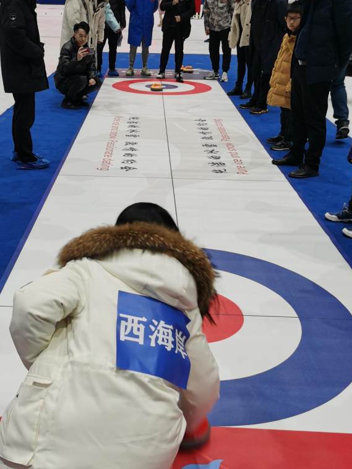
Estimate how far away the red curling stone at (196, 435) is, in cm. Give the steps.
Endpoints: (179, 450), (210, 427)
True size ≈ 13.3 cm
Size in the image = √((210 − 179)² + (450 − 427)²) = 39 px
Focal length ≈ 530 px
Depth = focal length × true size / size in the image = 530 × 13.3 / 39 = 180.7 cm
